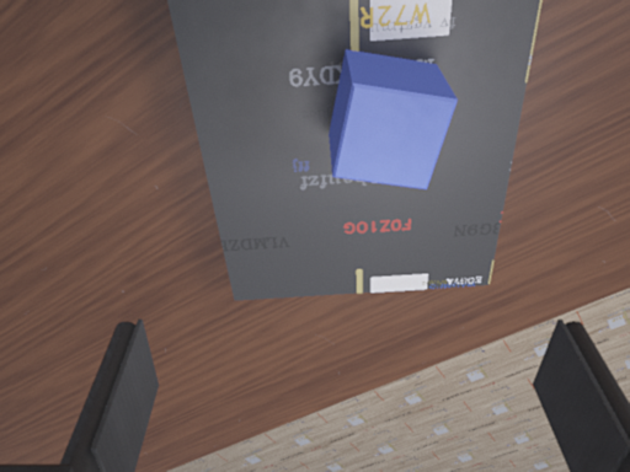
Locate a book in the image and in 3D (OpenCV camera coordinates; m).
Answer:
(284, 124), at (-0.012, -0.043, 0.202)

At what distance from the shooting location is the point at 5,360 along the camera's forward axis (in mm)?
304

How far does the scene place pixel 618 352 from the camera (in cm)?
148.3

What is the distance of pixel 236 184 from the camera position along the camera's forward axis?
218 mm

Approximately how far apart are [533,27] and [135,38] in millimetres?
143

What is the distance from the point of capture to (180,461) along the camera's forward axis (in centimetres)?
37.3

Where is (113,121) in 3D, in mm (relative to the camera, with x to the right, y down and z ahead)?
(-83, -47, 215)

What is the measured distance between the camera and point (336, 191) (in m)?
0.221

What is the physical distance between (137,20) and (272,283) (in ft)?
0.415

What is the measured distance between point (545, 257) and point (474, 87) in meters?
0.112

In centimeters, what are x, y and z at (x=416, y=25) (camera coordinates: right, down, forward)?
(3.5, -7.3, 18.0)

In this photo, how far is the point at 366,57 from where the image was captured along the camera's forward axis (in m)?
0.181

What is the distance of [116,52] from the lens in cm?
19.8

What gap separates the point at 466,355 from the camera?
148.1 cm

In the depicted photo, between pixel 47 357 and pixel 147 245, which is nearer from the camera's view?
pixel 147 245

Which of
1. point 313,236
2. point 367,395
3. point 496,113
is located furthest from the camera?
point 367,395

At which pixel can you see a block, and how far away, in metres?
(389, 119), 0.165 metres

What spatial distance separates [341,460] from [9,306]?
1.715m

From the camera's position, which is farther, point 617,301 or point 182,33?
point 617,301
